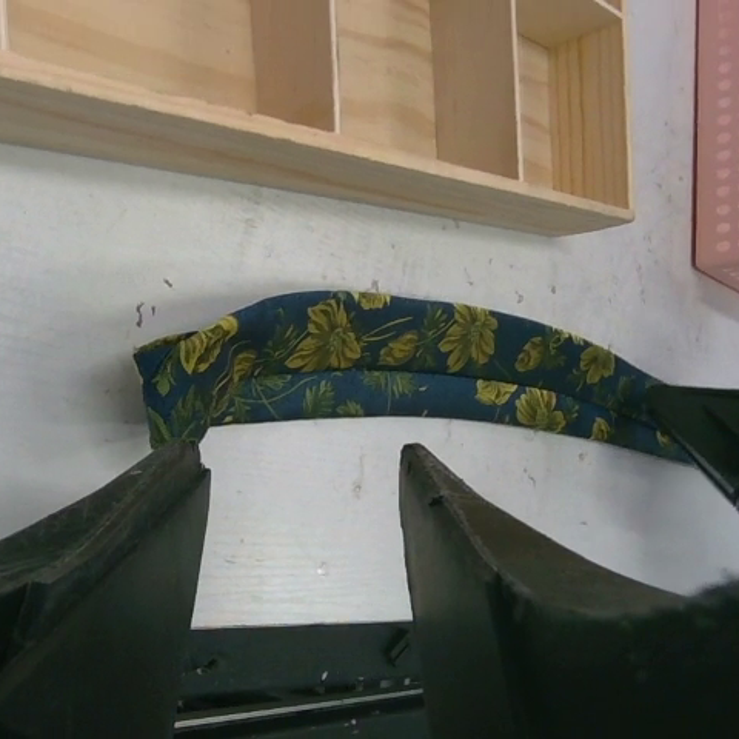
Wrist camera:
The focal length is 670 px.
### How far does the hand need to go straight ahead to be even with the wooden tray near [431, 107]?
around 230 mm

### Estimate the left/right move needed to align the gripper with the wooden tray.
right: 57 mm

